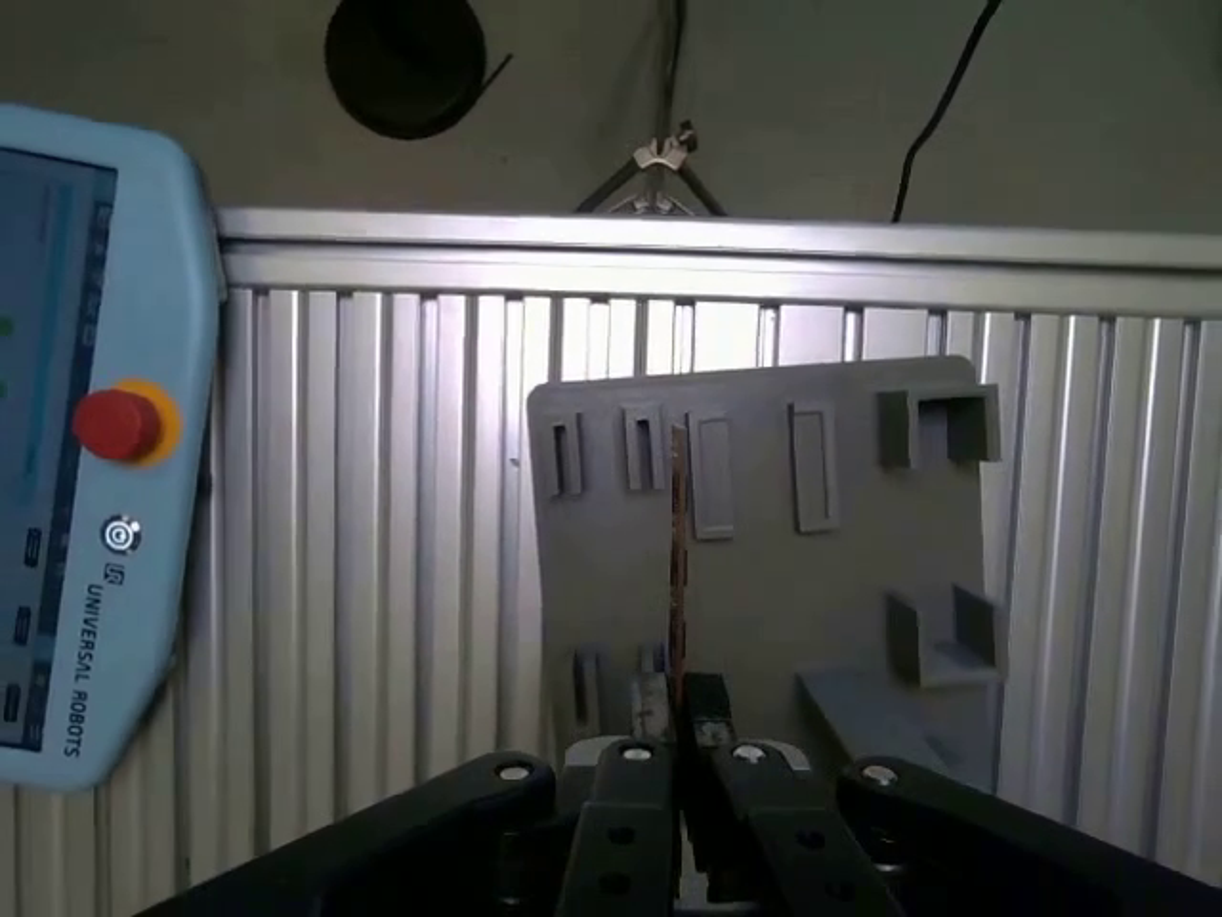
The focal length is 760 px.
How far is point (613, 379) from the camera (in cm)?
34.6
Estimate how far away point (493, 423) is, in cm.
35.5
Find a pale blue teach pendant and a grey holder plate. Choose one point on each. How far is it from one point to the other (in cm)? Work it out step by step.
Pale blue teach pendant: pixel (77, 476), depth ~ 32.8 cm
Grey holder plate: pixel (802, 595), depth ~ 35.1 cm
Gap in the image plane ~ 32.8 cm
Depth gap = 35.1 - 32.8 = 2.3 cm
Distance = sqrt(gap in the image plane**2 + depth gap**2) = sqrt(32.8**2 + 2.3**2) = 32.9 cm
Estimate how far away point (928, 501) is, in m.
0.35
